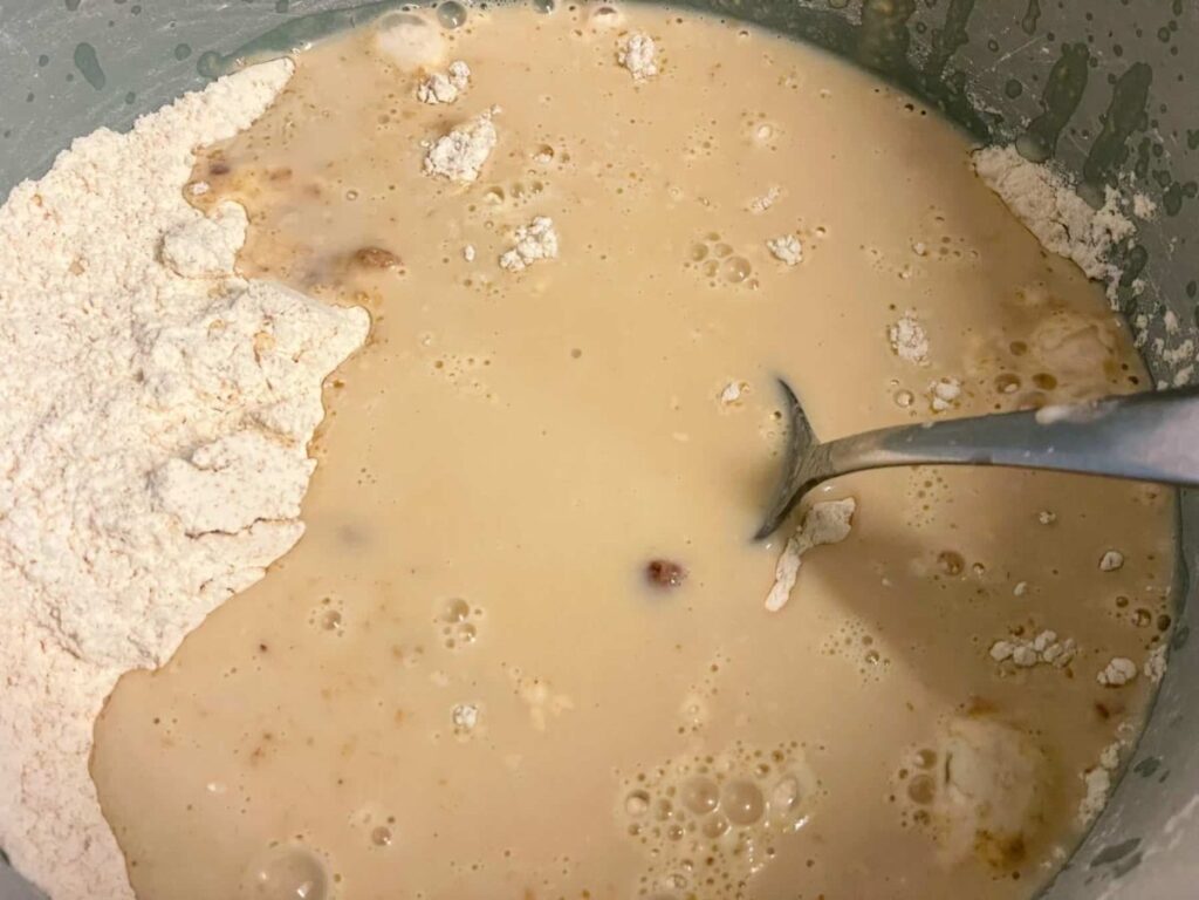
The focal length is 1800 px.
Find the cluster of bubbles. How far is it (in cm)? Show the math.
Pixel: (916, 788)
Opposite edges: (910, 827), (922, 747)
Apparent span = √((922 − 910)² + (827 − 747)²) = 81 px
Real span ≈ 1.7 cm
Depth = focal length × real span / apparent span = 1800 × 1.7 / 81 = 37.8 cm
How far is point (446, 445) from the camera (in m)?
0.406
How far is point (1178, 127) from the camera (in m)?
0.405
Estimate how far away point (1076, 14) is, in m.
0.417
